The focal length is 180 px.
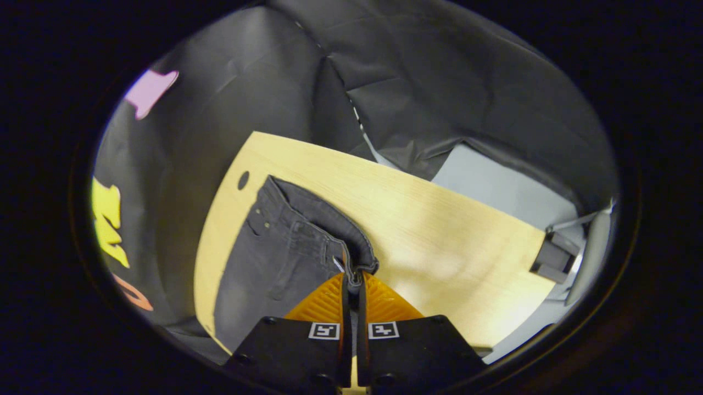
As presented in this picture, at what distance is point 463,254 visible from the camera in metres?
0.156

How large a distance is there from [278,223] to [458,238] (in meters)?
0.254

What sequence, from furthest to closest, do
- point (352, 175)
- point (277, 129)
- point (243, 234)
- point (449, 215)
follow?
point (277, 129)
point (243, 234)
point (352, 175)
point (449, 215)

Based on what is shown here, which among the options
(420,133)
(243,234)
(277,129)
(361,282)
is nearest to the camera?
(361,282)

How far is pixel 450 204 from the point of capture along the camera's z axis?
18.0cm

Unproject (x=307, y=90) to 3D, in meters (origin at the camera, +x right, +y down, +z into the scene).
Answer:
(-0.162, -0.452, 0.495)

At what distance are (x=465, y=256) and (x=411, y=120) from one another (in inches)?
32.29

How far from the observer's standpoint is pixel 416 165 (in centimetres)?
98.2

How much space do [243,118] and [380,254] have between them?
55.0cm

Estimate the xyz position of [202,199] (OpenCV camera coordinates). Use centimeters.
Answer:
(-47.4, -0.9, 40.5)

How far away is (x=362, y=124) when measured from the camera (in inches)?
32.45

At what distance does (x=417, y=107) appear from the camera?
0.667 meters

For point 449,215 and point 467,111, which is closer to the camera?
point 449,215

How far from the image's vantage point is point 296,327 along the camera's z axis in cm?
5.9

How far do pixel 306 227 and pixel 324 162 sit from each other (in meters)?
0.119

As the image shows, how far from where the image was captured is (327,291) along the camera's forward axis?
10.7cm

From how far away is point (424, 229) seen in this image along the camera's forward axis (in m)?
0.183

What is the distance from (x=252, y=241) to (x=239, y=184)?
187 mm

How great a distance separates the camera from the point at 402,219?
197 millimetres

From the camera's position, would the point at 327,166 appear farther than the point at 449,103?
No

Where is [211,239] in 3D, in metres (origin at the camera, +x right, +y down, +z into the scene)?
(-0.409, 0.124, 0.379)

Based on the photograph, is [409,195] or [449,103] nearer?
[409,195]

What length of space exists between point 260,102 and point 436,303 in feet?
2.191
